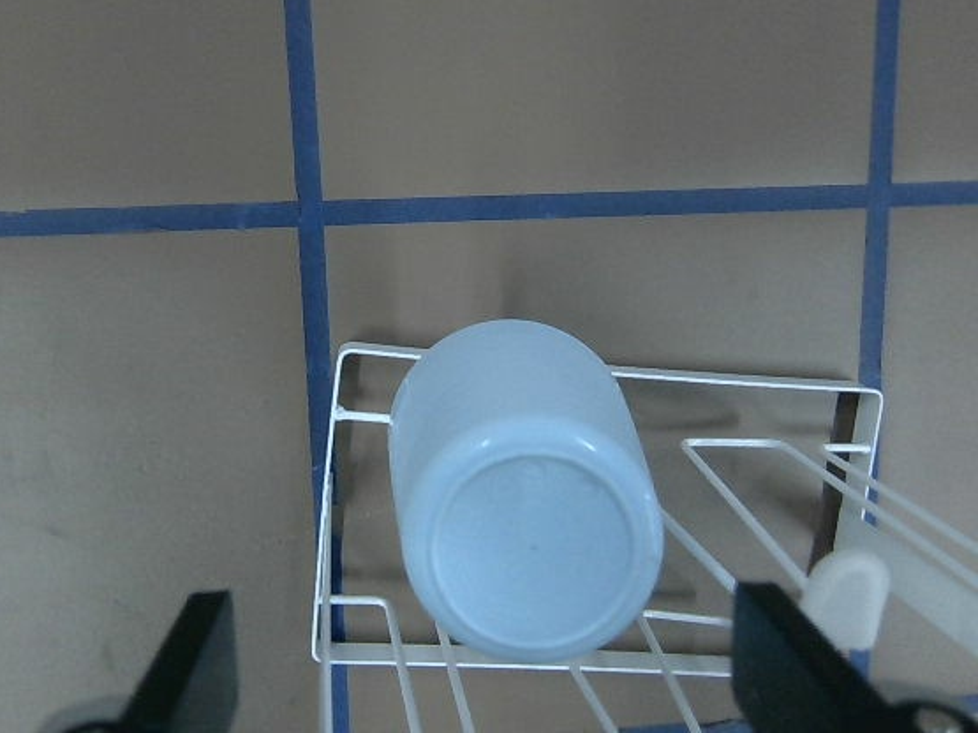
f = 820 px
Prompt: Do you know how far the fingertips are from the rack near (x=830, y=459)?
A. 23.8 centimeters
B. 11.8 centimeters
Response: A.

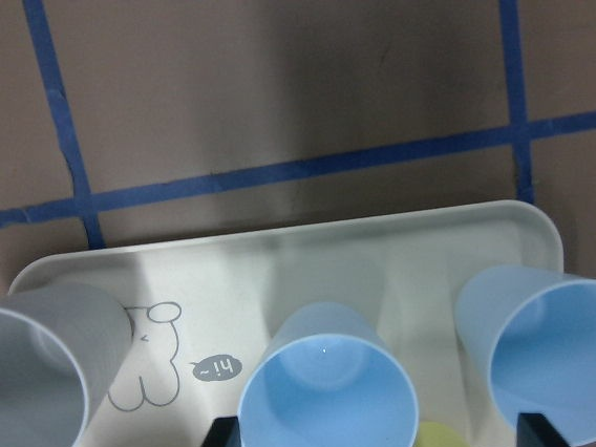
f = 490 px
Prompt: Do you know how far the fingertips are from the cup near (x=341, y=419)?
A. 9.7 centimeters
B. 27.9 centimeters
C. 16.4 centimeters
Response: A.

